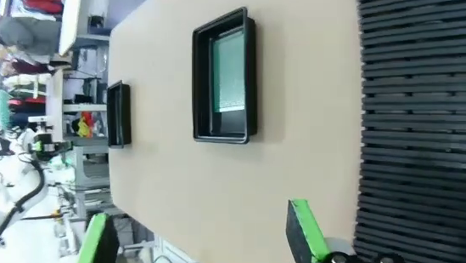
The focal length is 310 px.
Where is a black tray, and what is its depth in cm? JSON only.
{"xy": [225, 112], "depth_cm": 48.8}
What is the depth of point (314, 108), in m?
0.35
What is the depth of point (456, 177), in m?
0.20
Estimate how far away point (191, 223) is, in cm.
58.3
